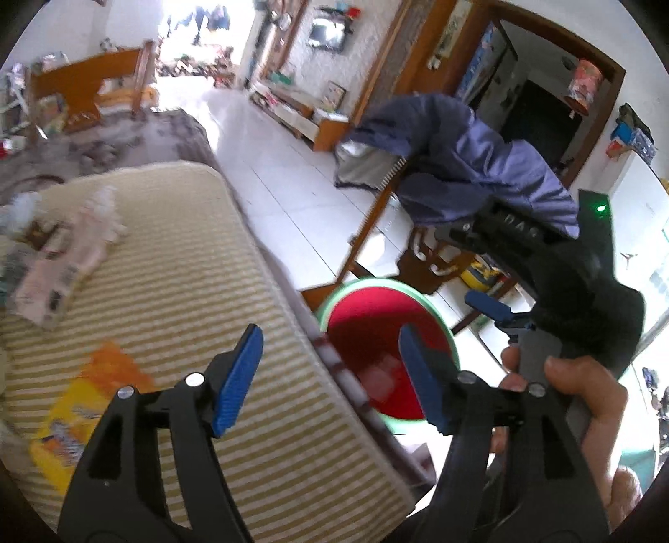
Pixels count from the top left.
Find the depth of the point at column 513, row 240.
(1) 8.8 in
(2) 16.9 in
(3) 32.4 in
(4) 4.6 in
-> 4
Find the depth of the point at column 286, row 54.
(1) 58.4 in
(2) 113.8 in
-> 2
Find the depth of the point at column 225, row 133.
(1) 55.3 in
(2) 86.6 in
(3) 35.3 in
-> 2
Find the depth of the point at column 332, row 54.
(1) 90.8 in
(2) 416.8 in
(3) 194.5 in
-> 1
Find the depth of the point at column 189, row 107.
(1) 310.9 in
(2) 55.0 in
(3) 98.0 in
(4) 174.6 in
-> 3
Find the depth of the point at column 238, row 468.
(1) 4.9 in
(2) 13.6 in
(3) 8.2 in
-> 1
